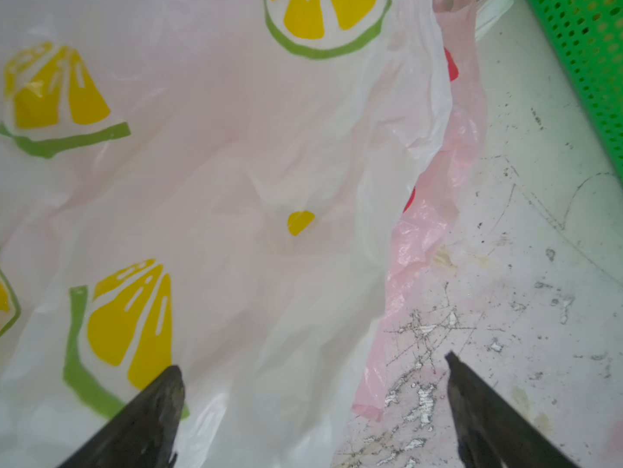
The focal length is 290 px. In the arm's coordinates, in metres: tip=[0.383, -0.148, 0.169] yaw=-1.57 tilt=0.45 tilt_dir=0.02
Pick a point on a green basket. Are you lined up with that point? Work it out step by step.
Green basket: pixel (601, 4)
Spot straight below the gripper: (318, 274)
Offset right in the image ≈ 0.175 m
Offset up in the image ≈ 0.169 m
Image right, in the arm's axes = (cos(yaw), sin(yaw)) = (cos(-1.57), sin(-1.57)) = (0.001, -1.000)
Image up, in the arm's axes = (-sin(yaw), cos(yaw)) = (1.000, 0.001)
Move = offset right × image right + offset up × image up = 0.175 × (0.001, -1.000) + 0.169 × (1.000, 0.001) = (0.169, -0.175) m
Target = tip + move = (0.383, -0.148) + (0.169, -0.175) = (0.552, -0.323) m
Distance to move = √(0.169² + (-0.175)²) = 0.243 m
Lined up (within 0.02 m)? 0.243 ≥ 0.02, so no
